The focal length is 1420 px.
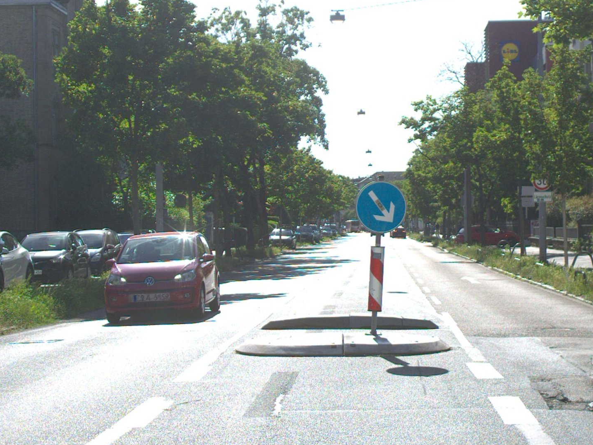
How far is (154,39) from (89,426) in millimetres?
26335

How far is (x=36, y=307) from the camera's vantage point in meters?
24.5

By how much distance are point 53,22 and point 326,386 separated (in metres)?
62.5

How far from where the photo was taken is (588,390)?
39.6 feet

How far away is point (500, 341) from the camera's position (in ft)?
59.9

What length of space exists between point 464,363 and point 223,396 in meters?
3.52

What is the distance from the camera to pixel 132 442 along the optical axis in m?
9.85

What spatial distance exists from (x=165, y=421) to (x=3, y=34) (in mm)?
64821

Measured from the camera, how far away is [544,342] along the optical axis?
18.1 m

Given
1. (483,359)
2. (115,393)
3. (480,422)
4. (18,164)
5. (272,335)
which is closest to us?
(480,422)

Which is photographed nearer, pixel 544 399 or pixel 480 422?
pixel 480 422

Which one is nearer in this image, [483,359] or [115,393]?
[115,393]

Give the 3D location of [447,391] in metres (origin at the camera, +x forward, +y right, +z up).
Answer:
(12.17, 1.30, -1.44)

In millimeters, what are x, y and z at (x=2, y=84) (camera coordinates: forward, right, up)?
(73121, -15141, 7066)

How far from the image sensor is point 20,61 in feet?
205

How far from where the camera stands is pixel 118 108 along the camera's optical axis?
127ft

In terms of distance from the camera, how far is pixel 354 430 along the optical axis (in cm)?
1011

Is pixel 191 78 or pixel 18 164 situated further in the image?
pixel 18 164

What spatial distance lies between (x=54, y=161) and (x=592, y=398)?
63243mm

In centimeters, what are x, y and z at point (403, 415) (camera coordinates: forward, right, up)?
(1109, 84, -150)

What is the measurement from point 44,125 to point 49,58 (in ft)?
11.2

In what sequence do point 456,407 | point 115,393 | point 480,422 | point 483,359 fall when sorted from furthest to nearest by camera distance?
1. point 483,359
2. point 115,393
3. point 456,407
4. point 480,422

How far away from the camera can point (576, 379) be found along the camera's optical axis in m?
13.2
